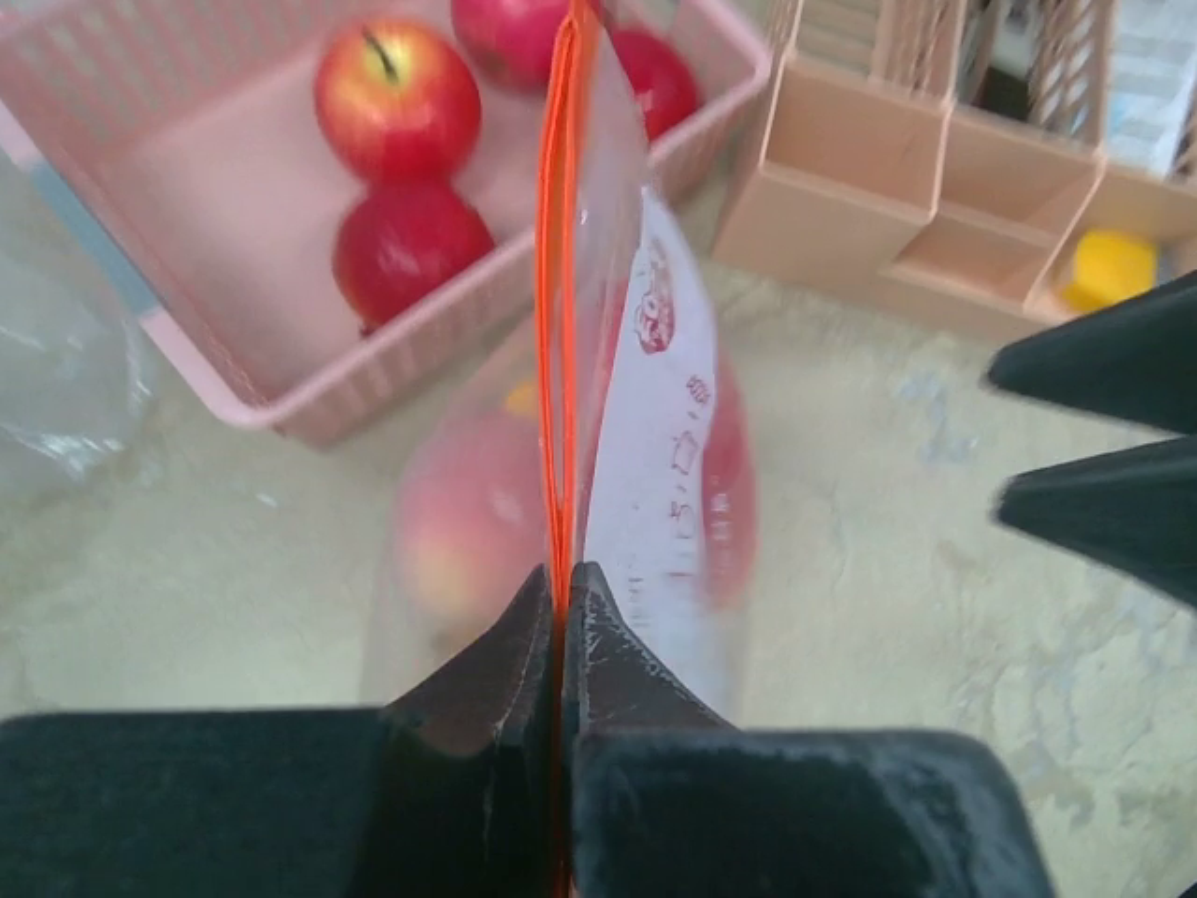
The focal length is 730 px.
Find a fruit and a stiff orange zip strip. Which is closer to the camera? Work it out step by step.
Fruit: at (397, 92), depth ≈ 32.7 cm
Stiff orange zip strip: at (550, 251), depth ≈ 12.8 cm
Comparison: 12.8 < 32.7
Answer: stiff orange zip strip
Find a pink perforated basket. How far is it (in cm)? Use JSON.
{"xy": [159, 122], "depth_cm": 37.3}
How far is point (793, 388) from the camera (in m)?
0.396
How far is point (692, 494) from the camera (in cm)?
18.6
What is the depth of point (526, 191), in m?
0.398
